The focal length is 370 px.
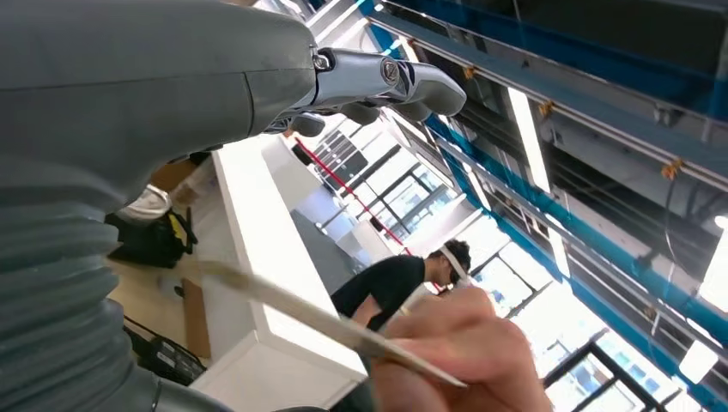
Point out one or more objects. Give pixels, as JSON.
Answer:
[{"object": "ID card", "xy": [318, 317]}]

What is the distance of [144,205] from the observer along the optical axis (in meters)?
0.542

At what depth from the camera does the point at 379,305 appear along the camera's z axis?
1.785m
